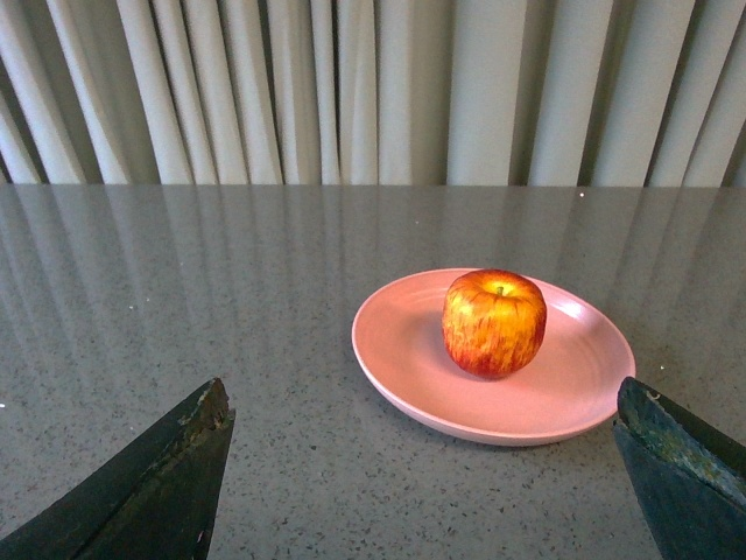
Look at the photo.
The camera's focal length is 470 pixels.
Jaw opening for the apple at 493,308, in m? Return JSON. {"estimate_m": 0.066}
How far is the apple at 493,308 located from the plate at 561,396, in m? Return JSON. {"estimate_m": 0.080}
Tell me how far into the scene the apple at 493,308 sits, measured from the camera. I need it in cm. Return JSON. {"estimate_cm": 29.1}
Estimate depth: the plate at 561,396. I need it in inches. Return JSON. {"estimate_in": 12.2}
